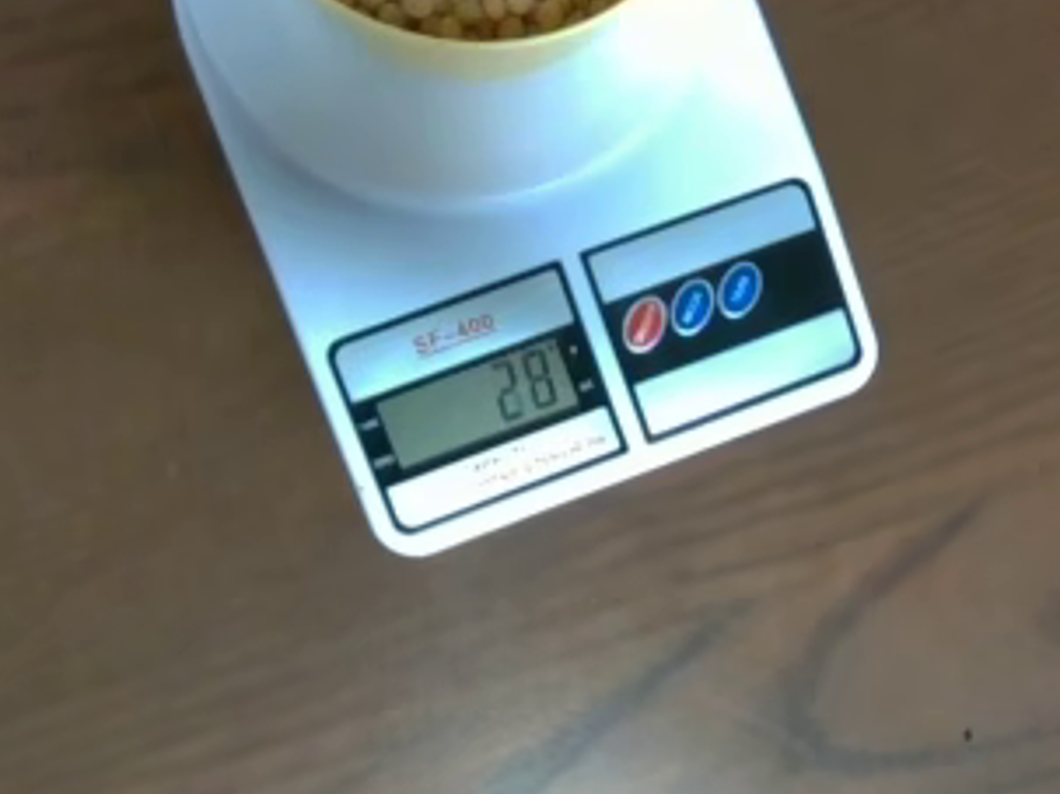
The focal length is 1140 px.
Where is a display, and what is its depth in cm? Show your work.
Location: (502, 397)
Edges: (389, 440), (565, 371)
Apparent size = sqrt((565 - 389)**2 + (440 - 371)**2) = 189 px
Real size ~ 5.1 cm
Depth = focal length * real size / apparent size = 1140 * 5.1 / 189 = 30.8 cm
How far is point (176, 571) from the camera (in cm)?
31.7
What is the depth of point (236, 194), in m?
0.32
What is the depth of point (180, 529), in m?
0.32
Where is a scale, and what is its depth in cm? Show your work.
Location: (547, 229)
Edges: (268, 255), (777, 60)
Apparent size = sqrt((777 - 268)**2 + (255 - 60)**2) = 545 px
Real size ~ 15.0 cm
Depth = focal length * real size / apparent size = 1140 * 15.0 / 545 = 31.4 cm
